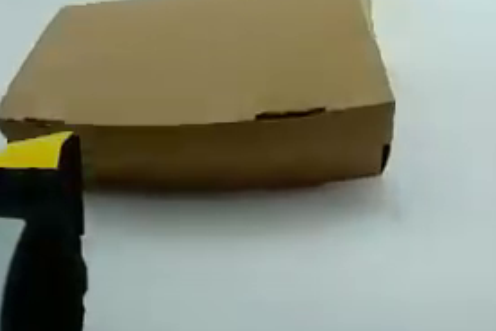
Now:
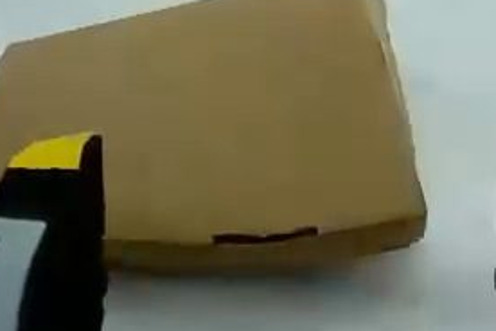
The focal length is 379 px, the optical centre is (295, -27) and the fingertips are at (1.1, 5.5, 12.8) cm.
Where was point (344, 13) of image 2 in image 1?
[340, 4]
